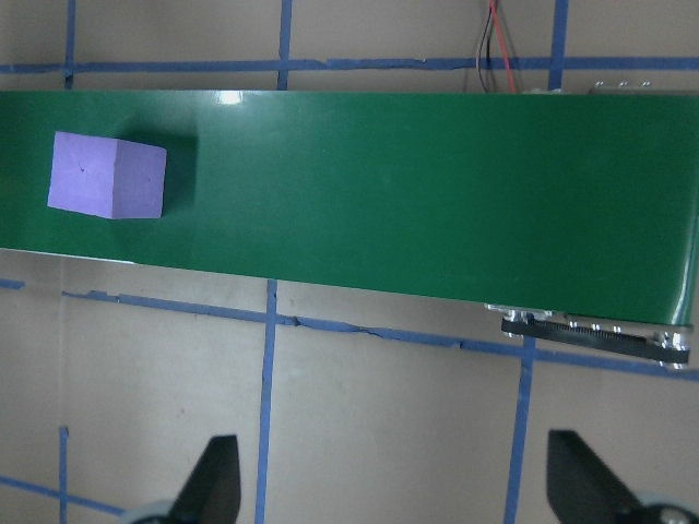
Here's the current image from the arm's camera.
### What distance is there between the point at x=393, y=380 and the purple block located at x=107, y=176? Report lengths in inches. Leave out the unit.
12

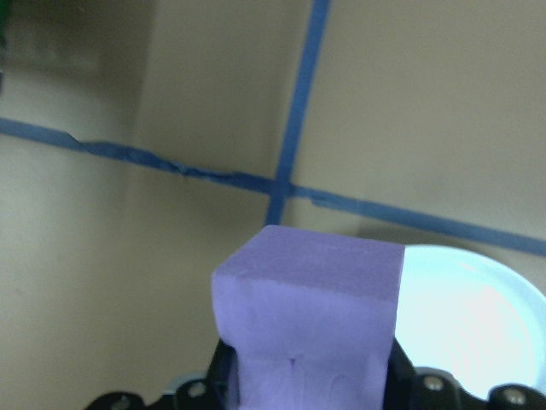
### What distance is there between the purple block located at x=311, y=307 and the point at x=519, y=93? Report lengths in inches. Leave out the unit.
8

